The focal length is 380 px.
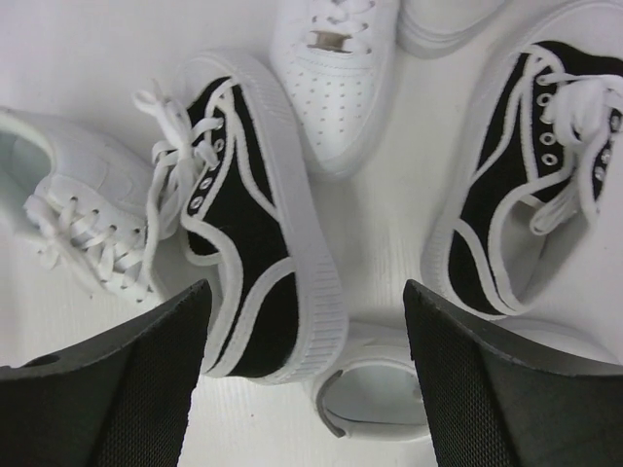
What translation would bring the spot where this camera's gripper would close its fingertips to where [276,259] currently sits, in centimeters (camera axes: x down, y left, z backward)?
(-0.7, 1.5, -5.3)

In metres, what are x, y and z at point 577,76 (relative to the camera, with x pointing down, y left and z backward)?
(-0.105, -0.178, -0.249)

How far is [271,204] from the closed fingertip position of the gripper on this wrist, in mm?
81

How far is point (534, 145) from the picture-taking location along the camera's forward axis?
247mm

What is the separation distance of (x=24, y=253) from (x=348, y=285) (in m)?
0.29

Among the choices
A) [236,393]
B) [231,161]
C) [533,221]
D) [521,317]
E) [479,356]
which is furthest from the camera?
[236,393]

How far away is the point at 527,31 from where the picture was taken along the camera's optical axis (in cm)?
28.2

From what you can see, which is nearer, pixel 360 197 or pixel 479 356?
pixel 479 356

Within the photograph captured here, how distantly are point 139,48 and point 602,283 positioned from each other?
0.43m

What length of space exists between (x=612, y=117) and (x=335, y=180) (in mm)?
186

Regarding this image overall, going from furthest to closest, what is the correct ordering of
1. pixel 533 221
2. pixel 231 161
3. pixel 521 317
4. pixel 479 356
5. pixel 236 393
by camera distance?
pixel 236 393 → pixel 521 317 → pixel 533 221 → pixel 231 161 → pixel 479 356

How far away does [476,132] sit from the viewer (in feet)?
0.93

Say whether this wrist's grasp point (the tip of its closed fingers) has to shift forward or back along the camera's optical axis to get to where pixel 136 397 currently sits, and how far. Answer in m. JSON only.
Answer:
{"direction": "back", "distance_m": 0.065}

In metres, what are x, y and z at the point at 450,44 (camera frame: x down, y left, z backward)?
(-0.146, -0.108, -0.289)

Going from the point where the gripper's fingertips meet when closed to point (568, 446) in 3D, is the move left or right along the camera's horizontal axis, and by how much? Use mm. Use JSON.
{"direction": "right", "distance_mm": 41}

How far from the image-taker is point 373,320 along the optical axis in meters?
0.32

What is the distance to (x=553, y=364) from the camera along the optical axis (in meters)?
0.07

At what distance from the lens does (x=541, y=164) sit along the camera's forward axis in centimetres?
24.2

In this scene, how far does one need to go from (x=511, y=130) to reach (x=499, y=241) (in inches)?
3.13

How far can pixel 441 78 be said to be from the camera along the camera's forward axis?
309mm

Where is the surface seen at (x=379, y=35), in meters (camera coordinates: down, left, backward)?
(-0.131, -0.046, -0.248)

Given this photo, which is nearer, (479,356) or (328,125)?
(479,356)

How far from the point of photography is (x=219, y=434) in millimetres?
336

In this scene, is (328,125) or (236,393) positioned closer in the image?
(328,125)

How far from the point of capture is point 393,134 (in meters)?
0.31

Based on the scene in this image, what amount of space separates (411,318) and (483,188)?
0.531 ft

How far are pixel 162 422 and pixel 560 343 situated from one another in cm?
30.6
